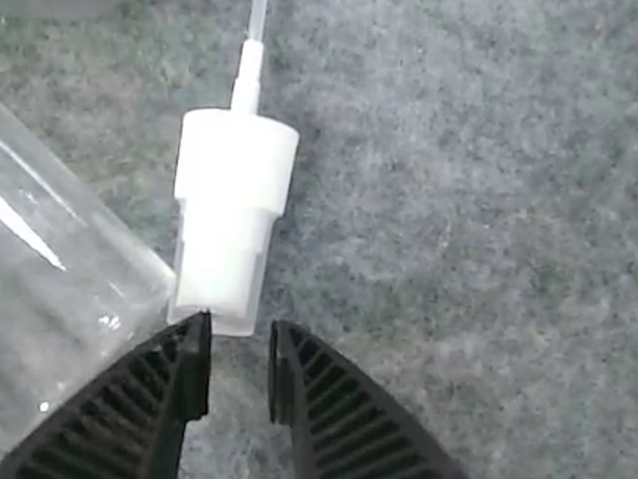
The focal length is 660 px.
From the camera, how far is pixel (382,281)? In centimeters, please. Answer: approximately 14.2 centimeters
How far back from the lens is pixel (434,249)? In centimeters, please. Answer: approximately 14.4 centimeters
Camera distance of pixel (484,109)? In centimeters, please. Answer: approximately 14.7 centimeters
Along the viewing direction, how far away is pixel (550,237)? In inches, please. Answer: approximately 5.7 inches
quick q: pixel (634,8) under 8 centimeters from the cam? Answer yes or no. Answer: no
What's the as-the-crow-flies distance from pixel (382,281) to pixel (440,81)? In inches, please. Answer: approximately 1.8 inches
